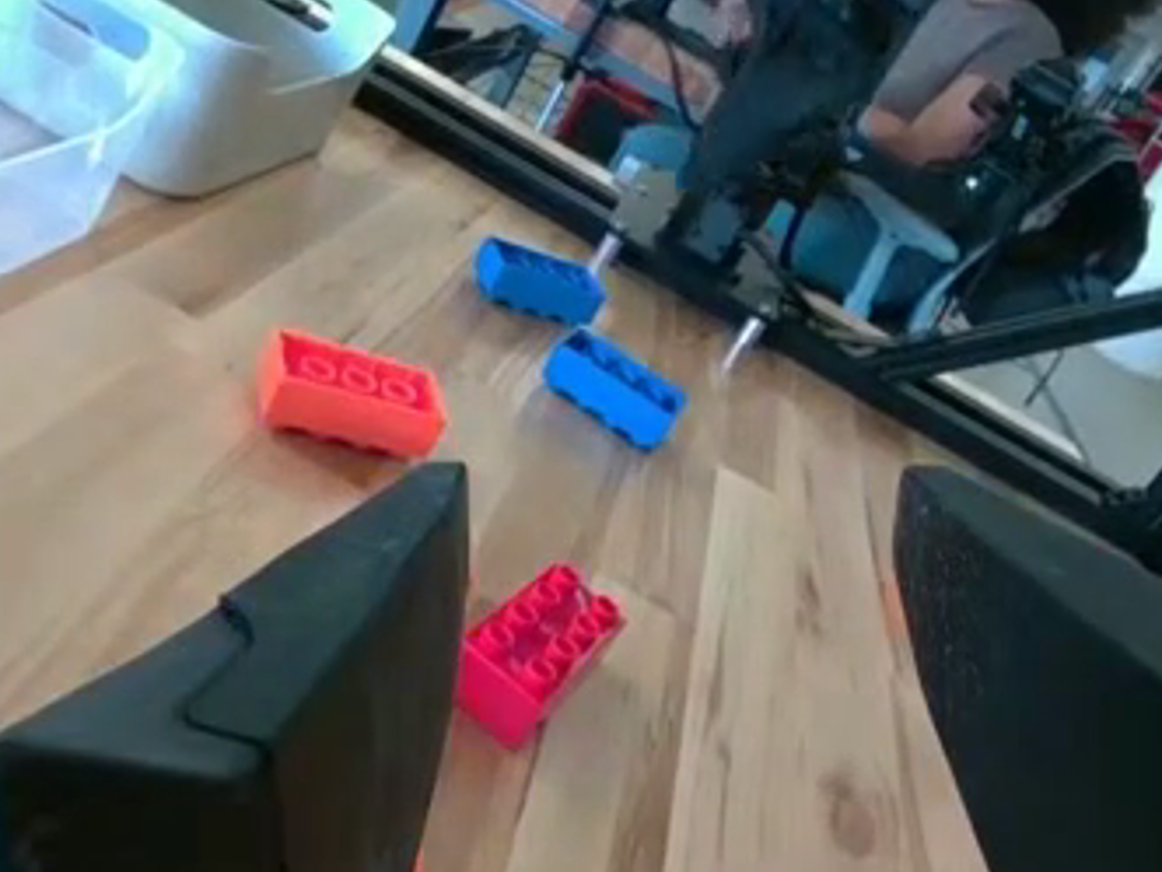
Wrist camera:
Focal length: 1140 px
Q1. If a point cloud filter discards everything nearer than a cutoff distance, which of the red block seen at (533, 649) or the blue block seen at (596, 372) could survive while the other is cut?
A1. the blue block

Q2. With two side-by-side cameras at this spot, which would have the smaller pixel offset between views: the blue block seen at (596, 372) or the red block seen at (533, 649)?
A2. the blue block

